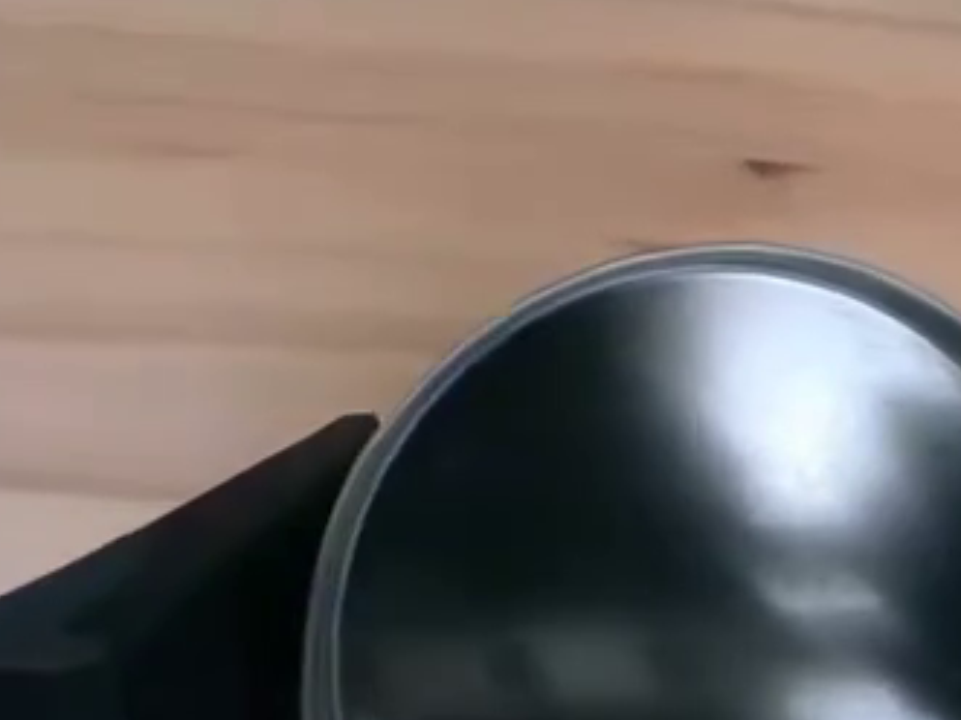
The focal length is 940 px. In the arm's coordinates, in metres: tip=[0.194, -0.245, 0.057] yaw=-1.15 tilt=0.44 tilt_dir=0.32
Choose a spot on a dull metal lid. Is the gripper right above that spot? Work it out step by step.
Dull metal lid: at (724, 521)
Going straight down, the gripper lands at: (687, 447)
Offset right in the image ≈ 0.000 m
Offset up in the image ≈ -0.004 m
Image right, in the arm's axes = (cos(yaw), sin(yaw)) = (cos(-1.15), sin(-1.15)) = (0.408, -0.913)
Image up, in the arm's axes = (-sin(yaw), cos(yaw)) = (0.913, 0.408)
Move = offset right × image right + offset up × image up = 0.000 × (0.408, -0.913) + (-0.004) × (0.913, 0.408) = (-0.004, -0.002) m
Target = tip + move = (0.194, -0.245) + (-0.004, -0.002) = (0.190, -0.247) m
Distance to move = √((-0.004)² + (-0.002)²) = 0.004 m
Lined up (within 0.02 m)? 0.004 < 0.02, so yes
